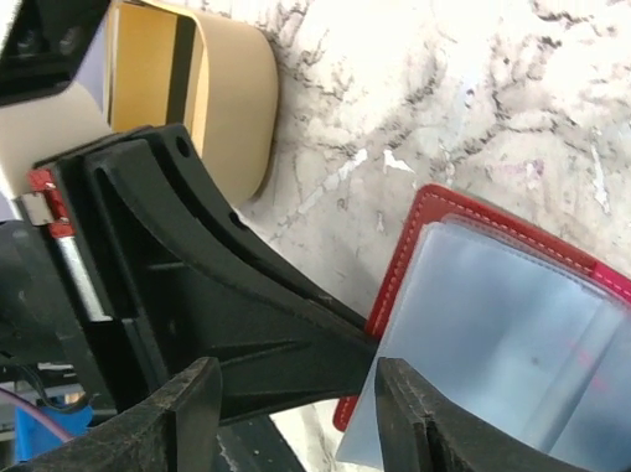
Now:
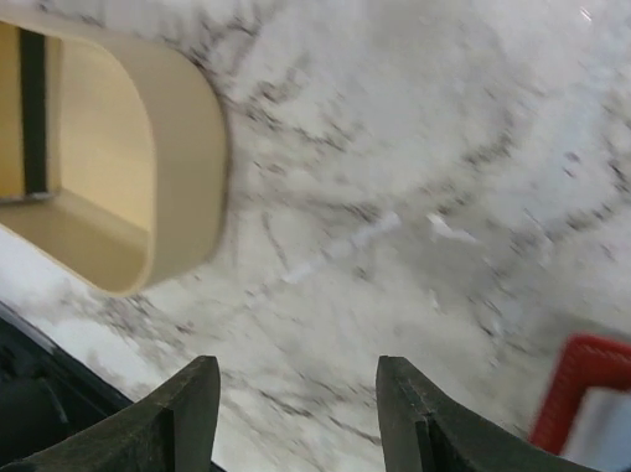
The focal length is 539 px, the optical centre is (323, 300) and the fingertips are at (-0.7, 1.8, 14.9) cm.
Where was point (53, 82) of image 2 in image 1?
[197, 59]
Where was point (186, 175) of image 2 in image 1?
[235, 113]
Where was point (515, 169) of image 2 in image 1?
[435, 105]
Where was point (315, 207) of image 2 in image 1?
[322, 148]
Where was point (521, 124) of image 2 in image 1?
[441, 68]
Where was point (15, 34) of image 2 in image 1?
[175, 19]
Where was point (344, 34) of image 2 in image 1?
[352, 9]
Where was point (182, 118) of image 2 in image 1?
[239, 70]
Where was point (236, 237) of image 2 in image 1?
[276, 177]
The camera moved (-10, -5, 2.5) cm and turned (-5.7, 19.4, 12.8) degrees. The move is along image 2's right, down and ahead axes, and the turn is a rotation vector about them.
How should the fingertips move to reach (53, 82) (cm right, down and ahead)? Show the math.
In image 1: (197, 59)
Lens distortion: small
With the camera's turn undone = (197, 59) rotated by (5.7, -19.4, -12.8) degrees = (-109, 6)
Disparity in x = -109 − 53 = -162 px
Pixels from centre = -109 − 323 = -432 px
Depth = (focal length × move right − pixels from centre × move ahead) ÷ disparity = (539 × (-10) − (-432) × 2.5) ÷ (-162) = (-5390 − (-1080)) ÷ (-162) = -4310 ÷ (-162) = 26.6 cm
Right of the camera ≈ -13.5 cm
Down from the camera ≈ -10.9 cm
From the fingertips = (right, down, depth) − fingertips = (-13.5, -10.9, 26.6) − (-0.7, 1.8, 14.9) = (-12.8, -12.7, 11.7) cm
Between the fingers? no
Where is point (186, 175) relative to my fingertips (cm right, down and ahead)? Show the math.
In image 1: (235, 113)
Lens distortion: small
With the camera's turn undone = (235, 113) rotated by (5.7, -19.4, -12.8) degrees = (-36, 70)
Disparity in x = -36 − 186 = -222 px
Pixels from centre = -36 − 323 = -359 px
Depth = (focal length × move right − pixels from centre × move ahead) ÷ disparity = (539 × (-10) − (-359) × 2.5) ÷ (-222) = (-5390 − (-897.5)) ÷ (-222) = -4492.5 ÷ (-222) = 20.2 cm
Right of the camera = (x − centre x) × depth ÷ focal length = (186 − 323) × 20.2 ÷ 539 = -5.1 cm
Down from the camera = (y − centre y) × depth ÷ focal length = (175 − 300) × 20.2 ÷ 539 = -4.7 cm
From the fingertips = (right, down, depth) − fingertips = (-5.1, -4.7, 20.2) − (-0.7, 1.8, 14.9) = (-4.4, -6.5, 5.3) cm
Between the fingers? no
